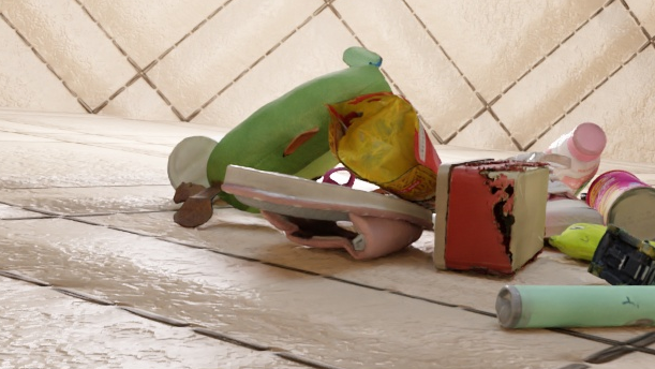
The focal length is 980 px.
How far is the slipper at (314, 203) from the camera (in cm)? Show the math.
Edge pixels: (221, 188), (431, 228)
Real span across the view ≈ 17.2 cm
Span in the image = √((431 - 221)² + (228 - 188)²) = 214 px
Distance from the camera = focal length × real span / span in the image = 980 × 17.2 / 214 = 78.8 cm
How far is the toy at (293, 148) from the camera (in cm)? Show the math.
Edge pixels: (173, 201), (388, 82)
Real span across the view ≈ 23.2 cm
Span in the image = √((388 - 173)² + (201 - 82)²) = 246 px
Distance from the camera = focal length × real span / span in the image = 980 × 23.2 / 246 = 92.4 cm
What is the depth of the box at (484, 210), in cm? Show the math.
Edge pixels: (493, 159), (493, 275)
Real span across the view ≈ 9.7 cm
Span in the image = 275 - 159 = 116 px
Distance from the camera = focal length × real span / span in the image = 980 × 9.7 / 116 = 81.9 cm
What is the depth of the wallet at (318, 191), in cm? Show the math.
Edge pixels: (223, 180), (382, 208)
Real span across the view ≈ 16.7 cm
Span in the image = √((382 - 223)² + (208 - 180)²) = 161 px
Distance from the camera = focal length × real span / span in the image = 980 × 16.7 / 161 = 101.7 cm
